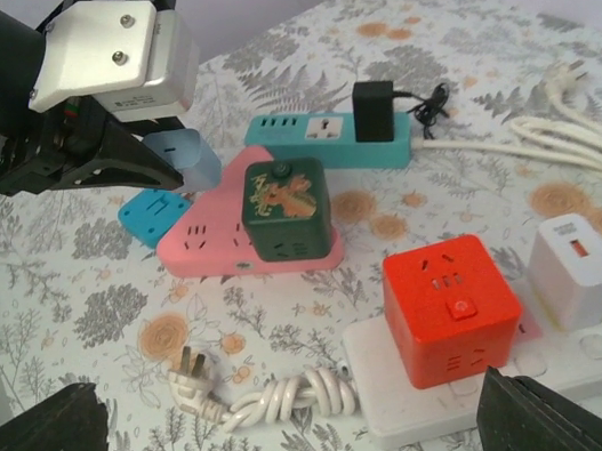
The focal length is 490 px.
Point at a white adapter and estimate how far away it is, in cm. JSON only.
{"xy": [577, 270], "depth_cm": 27.1}
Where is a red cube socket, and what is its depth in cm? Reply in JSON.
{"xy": [452, 306], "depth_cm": 25.8}
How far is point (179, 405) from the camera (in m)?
0.33
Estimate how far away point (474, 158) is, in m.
0.46
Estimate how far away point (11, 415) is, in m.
0.36
